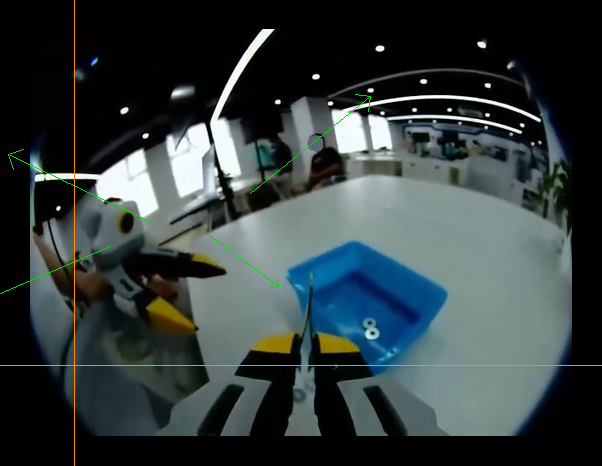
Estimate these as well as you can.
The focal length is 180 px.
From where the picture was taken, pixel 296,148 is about 4.01 metres away.
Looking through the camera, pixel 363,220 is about 0.47 metres away.
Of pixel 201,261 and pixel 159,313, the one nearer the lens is pixel 159,313.
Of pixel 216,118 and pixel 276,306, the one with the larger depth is pixel 216,118.
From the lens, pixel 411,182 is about 0.79 metres away.
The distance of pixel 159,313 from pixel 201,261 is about 0.10 metres.
